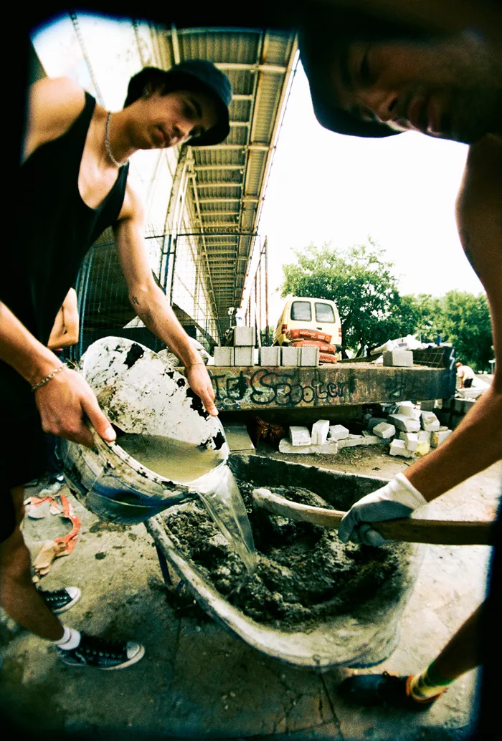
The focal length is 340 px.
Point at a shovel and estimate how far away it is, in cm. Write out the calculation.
Pixel: (386, 527)
Edges: (253, 500), (493, 540)
Apparent size = sqrt((493 - 253)^2 + (540 - 500)^2) = 243 px
Real size ≈ 52.0 cm
Depth = focal length * real size / apparent size = 340 * 52.0 / 243 = 72.8 cm
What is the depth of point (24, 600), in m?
0.722
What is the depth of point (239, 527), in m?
0.922
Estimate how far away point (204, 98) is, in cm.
70.1
